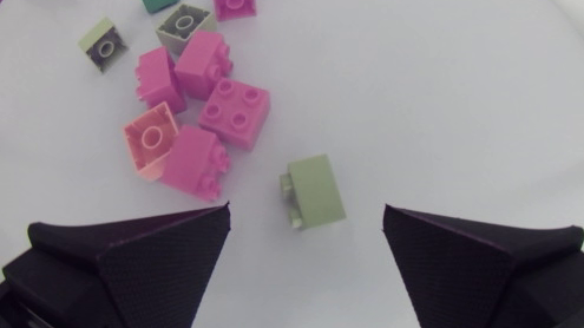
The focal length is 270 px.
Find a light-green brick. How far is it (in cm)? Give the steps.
Position in the image: (315, 190)
Edges: (301, 161), (320, 224)
Apparent span = √((320 − 301)² + (224 − 161)²) = 66 px
Actual span ≈ 3.0 cm
Depth = focal length × actual span ÷ apparent span = 270 × 3.0 ÷ 66 = 12.3 cm
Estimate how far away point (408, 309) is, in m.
0.128
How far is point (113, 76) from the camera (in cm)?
16.2
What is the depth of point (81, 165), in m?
0.136
